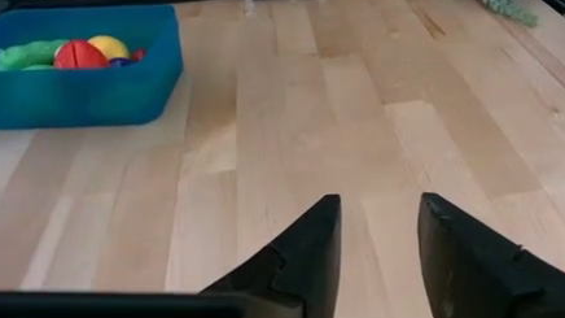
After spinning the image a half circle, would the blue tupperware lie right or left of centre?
Right
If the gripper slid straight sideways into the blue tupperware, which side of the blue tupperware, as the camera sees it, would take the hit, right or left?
Right
